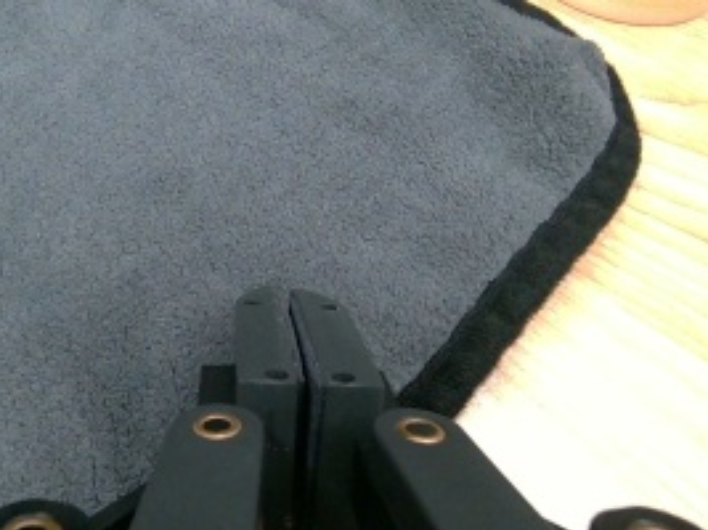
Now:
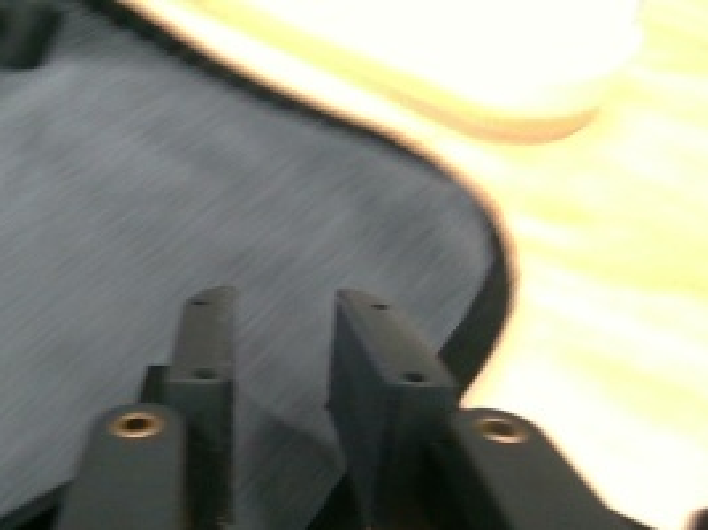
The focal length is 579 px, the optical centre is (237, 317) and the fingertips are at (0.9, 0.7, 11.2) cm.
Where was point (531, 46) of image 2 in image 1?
out of view
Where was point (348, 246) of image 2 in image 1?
[461, 99]
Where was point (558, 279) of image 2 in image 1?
[676, 157]
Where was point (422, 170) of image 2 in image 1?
[546, 23]
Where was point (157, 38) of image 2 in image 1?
out of view
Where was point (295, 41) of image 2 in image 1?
out of view
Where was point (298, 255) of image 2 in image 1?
[406, 106]
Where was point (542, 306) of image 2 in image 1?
[658, 181]
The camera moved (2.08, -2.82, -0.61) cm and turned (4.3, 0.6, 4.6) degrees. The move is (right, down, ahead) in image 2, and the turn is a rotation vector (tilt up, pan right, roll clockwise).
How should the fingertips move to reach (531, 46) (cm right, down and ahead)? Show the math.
Match in image 1: out of view, so can't triangulate
Depth by eye: about 19.8 cm
Right of the camera: about 10.2 cm
Down from the camera: about -9.4 cm
Offset = (right, down, depth) - fingertips = (10.2, -9.4, 19.8) - (0.9, 0.7, 11.2) = (9.3, -10.1, 8.6) cm
Would the fingertips close on that exact spot? no
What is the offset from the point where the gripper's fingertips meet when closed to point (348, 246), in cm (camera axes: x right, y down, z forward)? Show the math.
Match in image 1: (461, 99)
Lens distortion: small
With the camera's turn undone = (461, 99) rotated by (-4.3, -0.6, -4.6) degrees = (432, 132)
Parallax in y = 132 - 246 = -114 px
Pixels from centre = 132 - 317 = -185 px
Depth = (focal length * move down - pixels from centre * move ahead) / parallax = (579 * (-2.82) - (-185) * (-0.61)) / (-114) = (-1632.78 - 112.85) / (-114) = -1745.63 / (-114) = 15.3 cm
Right of the camera = (x - centre x) * depth / focal length = (348 - 237) * 15.3 / 579 = 2.9 cm
Down from the camera = (y - centre y) * depth / focal length = (246 - 317) * 15.3 / 579 = -1.9 cm
Offset = (right, down, depth) - fingertips = (2.9, -1.9, 15.3) - (0.9, 0.7, 11.2) = (2.0, -2.6, 4.1) cm
Would the fingertips close on that exact spot? no
